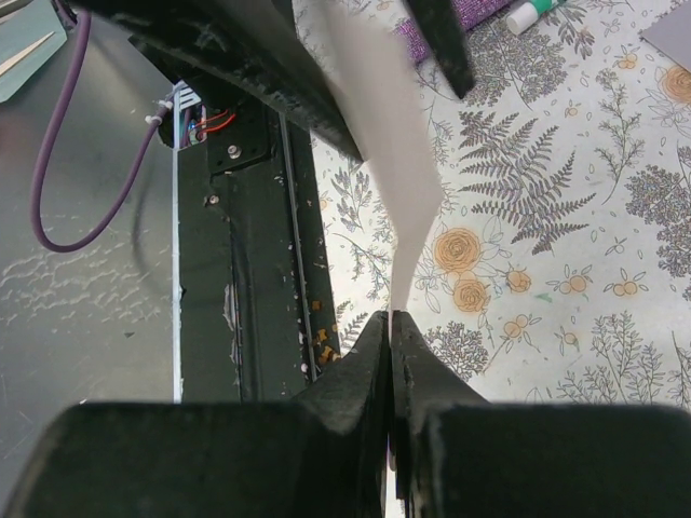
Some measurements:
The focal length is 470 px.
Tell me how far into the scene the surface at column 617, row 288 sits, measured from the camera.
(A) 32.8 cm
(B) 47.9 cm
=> (A) 32.8 cm
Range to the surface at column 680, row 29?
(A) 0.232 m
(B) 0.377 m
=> (B) 0.377 m
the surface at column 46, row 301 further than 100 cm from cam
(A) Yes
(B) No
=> (B) No
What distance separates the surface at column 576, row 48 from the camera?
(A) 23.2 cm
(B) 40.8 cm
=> (B) 40.8 cm
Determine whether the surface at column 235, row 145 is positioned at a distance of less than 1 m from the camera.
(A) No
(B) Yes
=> (B) Yes
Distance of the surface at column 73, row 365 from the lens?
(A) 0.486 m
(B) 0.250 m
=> (A) 0.486 m
